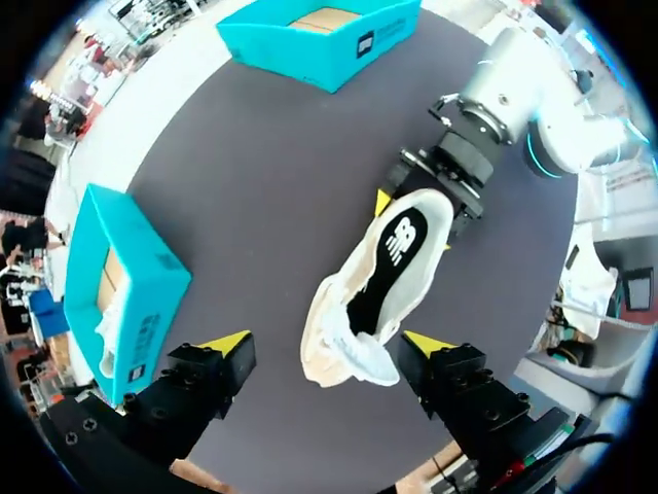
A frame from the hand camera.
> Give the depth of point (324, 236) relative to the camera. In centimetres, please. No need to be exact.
32
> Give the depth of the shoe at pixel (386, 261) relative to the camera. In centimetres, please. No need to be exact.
28
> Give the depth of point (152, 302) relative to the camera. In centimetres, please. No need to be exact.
25
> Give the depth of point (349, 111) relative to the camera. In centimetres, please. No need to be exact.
32
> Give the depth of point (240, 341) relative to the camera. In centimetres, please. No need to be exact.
9
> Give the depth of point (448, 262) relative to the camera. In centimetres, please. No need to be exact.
31
